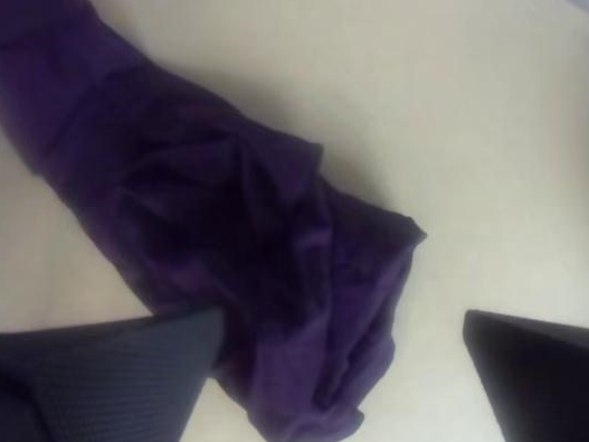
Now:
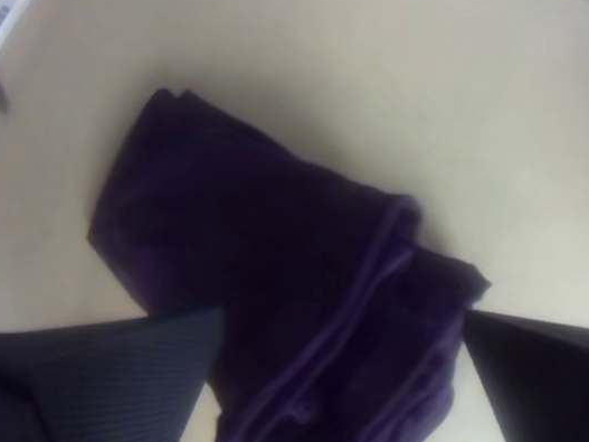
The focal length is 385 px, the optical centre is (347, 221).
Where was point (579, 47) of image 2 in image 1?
[530, 31]
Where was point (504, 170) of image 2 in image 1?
[449, 139]
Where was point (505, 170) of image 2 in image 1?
[450, 139]
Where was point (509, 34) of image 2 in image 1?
[461, 17]
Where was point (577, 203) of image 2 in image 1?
[520, 172]
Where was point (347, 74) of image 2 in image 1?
[306, 50]
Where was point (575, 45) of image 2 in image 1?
[526, 29]
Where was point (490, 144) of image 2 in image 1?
[436, 116]
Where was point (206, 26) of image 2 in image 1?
[179, 6]
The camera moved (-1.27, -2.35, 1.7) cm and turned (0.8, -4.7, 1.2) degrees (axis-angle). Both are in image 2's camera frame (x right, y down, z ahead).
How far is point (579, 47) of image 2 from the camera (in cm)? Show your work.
In image 1: (530, 31)
Lens distortion: too large to triangulate
Estimated depth ≈ 25.5 cm
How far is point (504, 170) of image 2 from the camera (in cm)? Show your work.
In image 1: (449, 139)
Lens distortion: too large to triangulate
Estimated depth ≈ 25.0 cm
